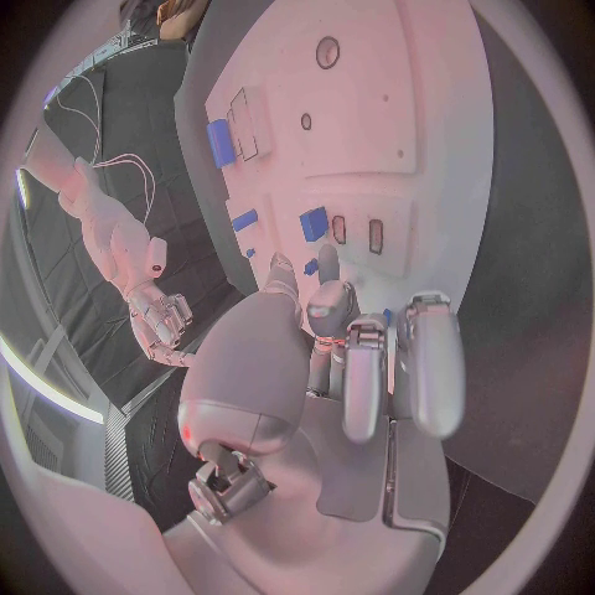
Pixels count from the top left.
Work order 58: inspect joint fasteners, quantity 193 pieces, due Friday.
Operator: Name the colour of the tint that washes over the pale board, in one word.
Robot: Pink
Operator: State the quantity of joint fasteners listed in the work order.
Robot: The work order lists 193 pieces.
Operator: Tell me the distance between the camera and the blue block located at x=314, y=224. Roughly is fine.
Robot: 0.14 metres
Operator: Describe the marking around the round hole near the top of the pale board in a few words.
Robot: A dark outline
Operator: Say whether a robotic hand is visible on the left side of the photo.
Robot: Yes, there is a robotic hand on the left side.
